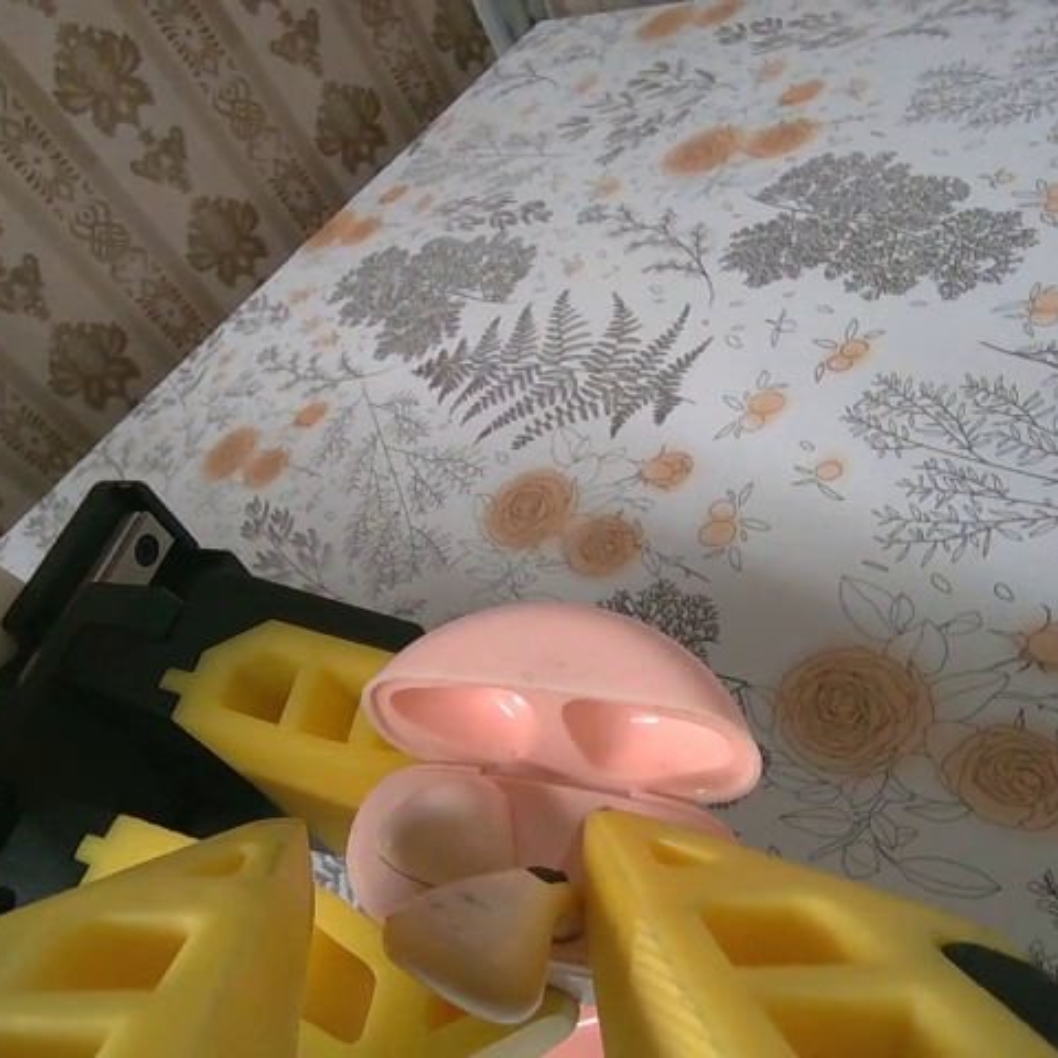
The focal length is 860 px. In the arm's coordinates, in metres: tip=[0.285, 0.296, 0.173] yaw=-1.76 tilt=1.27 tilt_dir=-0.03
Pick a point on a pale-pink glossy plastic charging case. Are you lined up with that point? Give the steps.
Pale-pink glossy plastic charging case: at (565, 704)
Going straight down, the gripper lands at: (469, 874)
Offset right in the picture ≈ 0.016 m
Offset up in the picture ≈ 0.014 m
Picture right, in the arm's axes = (cos(yaw), sin(yaw)) = (cos(-1.76), sin(-1.76)) = (-0.188, -0.982)
Picture up, in the arm's axes = (-sin(yaw), cos(yaw)) = (0.982, -0.188)
Move = offset right × picture right + offset up × picture up = 0.016 × (-0.188, -0.982) + 0.014 × (0.982, -0.188) = (0.011, -0.018) m
Goal = tip + move = (0.285, 0.296) + (0.011, -0.018) = (0.296, 0.278) m
Length of the move = √(0.011² + (-0.018)²) = 0.021 m
Lined up (within 0.02 m)? 0.021 ≥ 0.02, so no
